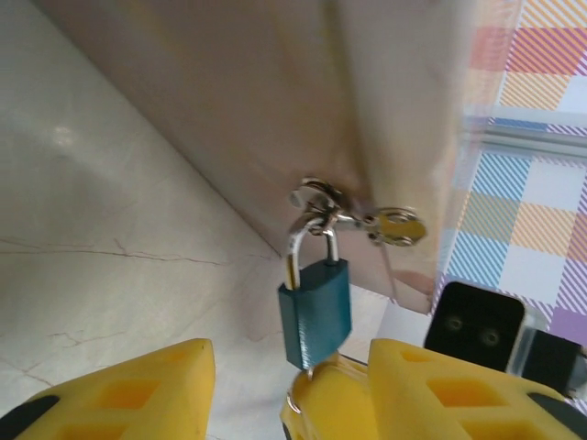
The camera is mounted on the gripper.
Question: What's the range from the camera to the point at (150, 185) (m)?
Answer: The point at (150, 185) sits about 0.116 meters away.

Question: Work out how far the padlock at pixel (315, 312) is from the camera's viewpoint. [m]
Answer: It's about 0.097 meters away.

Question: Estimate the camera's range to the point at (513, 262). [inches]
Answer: Somewhere near 25.4 inches.

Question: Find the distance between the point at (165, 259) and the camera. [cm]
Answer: I'd say 13.0 centimeters.

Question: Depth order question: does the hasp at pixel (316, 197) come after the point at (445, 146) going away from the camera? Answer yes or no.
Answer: Yes

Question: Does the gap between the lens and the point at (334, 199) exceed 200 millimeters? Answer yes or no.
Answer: No

